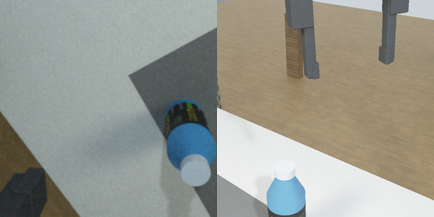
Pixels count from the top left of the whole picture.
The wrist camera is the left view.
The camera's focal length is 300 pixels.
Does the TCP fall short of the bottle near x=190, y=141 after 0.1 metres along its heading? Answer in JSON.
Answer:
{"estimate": true}
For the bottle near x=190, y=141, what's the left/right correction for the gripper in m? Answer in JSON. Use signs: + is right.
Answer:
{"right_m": 0.053}
